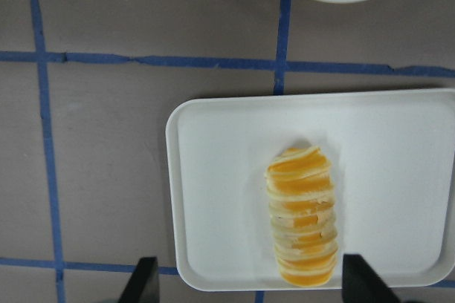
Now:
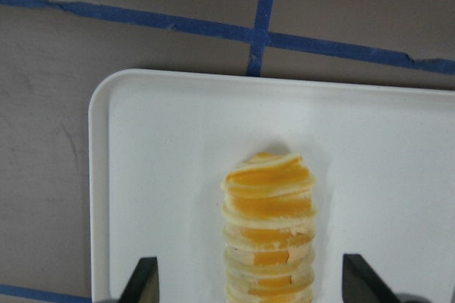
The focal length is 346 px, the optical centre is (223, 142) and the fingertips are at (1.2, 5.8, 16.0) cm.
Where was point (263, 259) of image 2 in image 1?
[300, 222]
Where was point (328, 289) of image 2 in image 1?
[349, 242]
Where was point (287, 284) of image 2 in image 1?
[318, 238]
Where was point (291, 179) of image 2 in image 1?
[314, 164]
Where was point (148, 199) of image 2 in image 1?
[210, 189]
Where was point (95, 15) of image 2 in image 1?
[162, 63]
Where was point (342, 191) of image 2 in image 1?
[351, 169]
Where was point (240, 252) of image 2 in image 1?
[283, 219]
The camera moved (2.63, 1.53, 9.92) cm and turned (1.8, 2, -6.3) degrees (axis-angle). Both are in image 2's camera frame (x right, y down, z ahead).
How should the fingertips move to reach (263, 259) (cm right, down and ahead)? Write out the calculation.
Same point in image 1: (300, 222)
Lens distortion: small
Corrected for the turn = (300, 222) rotated by (-1.8, -2, 6.3) degrees = (278, 240)
Shift in y = 240 - 259 = -19 px
Pixels from centre = 240 - 142 = 98 px
Depth = (focal length * move down - pixels from centre * move ahead) / shift = (346 * 1.53 - 98 * 9.92) / (-19) = (529.38 - 972.16) / (-19) = -442.78 / (-19) = 23.3 cm
Right of the camera = (x - centre x) * depth / focal length = (263 - 223) * 23.3 / 346 = 2.7 cm
Down from the camera = (y - centre y) * depth / focal length = (259 - 142) * 23.3 / 346 = 7.9 cm
From the fingertips = (right, down, depth) - fingertips = (2.7, 7.9, 23.3) - (1.2, 5.8, 16.0) = (1.5, 2.1, 7.3) cm
If I closed now, would that point be between the fingertips? no
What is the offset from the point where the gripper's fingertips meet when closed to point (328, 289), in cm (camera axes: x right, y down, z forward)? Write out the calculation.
Same point in image 1: (349, 242)
Lens distortion: small
Corrected for the turn = (349, 242) rotated by (-1.8, -2, 6.3) degrees = (324, 265)
Shift in y = 265 - 289 = -24 px
Pixels from centre = 265 - 142 = 123 px
Depth = (focal length * move down - pixels from centre * move ahead) / shift = (346 * 1.53 - 123 * 9.92) / (-24) = (529.38 - 1220.16) / (-24) = -690.78 / (-24) = 28.8 cm
Right of the camera = (x - centre x) * depth / focal length = (328 - 223) * 28.8 / 346 = 8.7 cm
Down from the camera = (y - centre y) * depth / focal length = (289 - 142) * 28.8 / 346 = 12.2 cm
From the fingertips = (right, down, depth) - fingertips = (8.7, 12.2, 28.8) - (1.2, 5.8, 16.0) = (7.5, 6.4, 12.8) cm
If I closed now, would that point be between the fingertips? no
